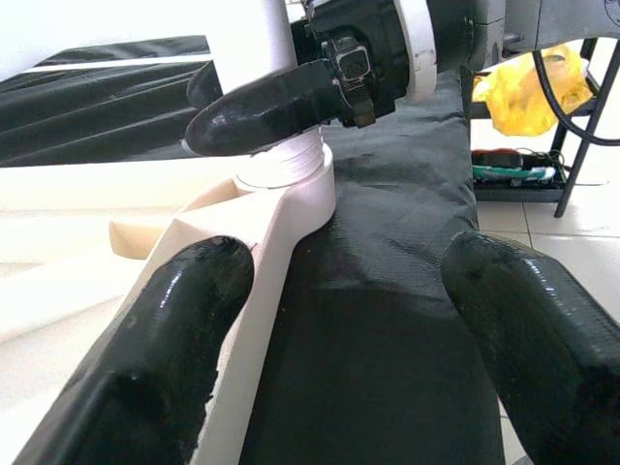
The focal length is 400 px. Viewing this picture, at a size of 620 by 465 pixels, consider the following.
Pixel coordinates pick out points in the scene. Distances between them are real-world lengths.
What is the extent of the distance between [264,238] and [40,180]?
0.524 ft

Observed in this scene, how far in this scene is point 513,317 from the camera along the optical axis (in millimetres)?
72

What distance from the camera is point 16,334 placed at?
16.1 cm

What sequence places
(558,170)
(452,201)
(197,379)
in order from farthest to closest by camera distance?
1. (558,170)
2. (452,201)
3. (197,379)

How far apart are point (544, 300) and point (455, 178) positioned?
0.186m

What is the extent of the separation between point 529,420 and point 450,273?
0.036 metres

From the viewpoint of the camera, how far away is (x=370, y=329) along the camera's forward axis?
171mm

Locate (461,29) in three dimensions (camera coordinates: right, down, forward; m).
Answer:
(0.061, -0.085, 0.164)

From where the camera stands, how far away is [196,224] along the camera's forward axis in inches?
7.23

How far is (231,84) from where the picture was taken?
17.7 centimetres

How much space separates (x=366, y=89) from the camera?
0.162 meters

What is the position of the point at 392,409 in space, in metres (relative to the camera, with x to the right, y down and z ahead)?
(0.029, 0.064, 0.144)

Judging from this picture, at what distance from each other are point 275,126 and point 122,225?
3.59 inches

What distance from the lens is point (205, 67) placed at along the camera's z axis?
202 millimetres

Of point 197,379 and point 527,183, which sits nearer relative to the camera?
point 197,379

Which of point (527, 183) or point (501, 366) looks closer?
point (501, 366)

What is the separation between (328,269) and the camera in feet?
0.657

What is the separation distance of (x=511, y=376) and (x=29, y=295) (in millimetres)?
180

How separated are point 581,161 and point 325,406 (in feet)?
3.019

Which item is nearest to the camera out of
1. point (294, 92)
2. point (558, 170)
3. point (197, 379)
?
point (197, 379)

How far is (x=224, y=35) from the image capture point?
6.53 inches

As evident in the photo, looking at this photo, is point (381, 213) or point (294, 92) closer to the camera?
point (294, 92)

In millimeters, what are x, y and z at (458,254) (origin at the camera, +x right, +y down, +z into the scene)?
(34, 5, 93)
